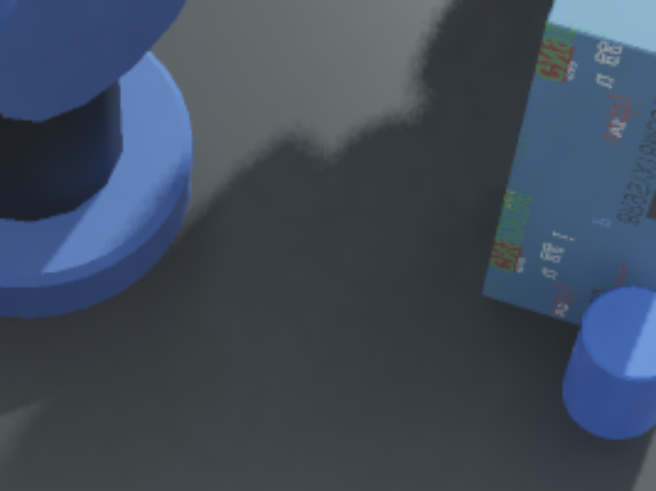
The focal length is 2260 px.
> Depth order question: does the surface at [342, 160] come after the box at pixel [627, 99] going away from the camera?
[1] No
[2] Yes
2
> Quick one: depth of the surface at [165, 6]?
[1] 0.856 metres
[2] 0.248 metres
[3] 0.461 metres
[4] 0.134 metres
1
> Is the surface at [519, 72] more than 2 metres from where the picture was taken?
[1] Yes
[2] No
2
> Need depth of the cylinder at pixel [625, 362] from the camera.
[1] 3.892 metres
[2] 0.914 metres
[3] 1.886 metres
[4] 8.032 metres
2
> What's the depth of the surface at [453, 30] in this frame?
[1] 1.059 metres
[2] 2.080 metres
1
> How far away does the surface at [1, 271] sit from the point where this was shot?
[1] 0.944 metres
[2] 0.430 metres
1
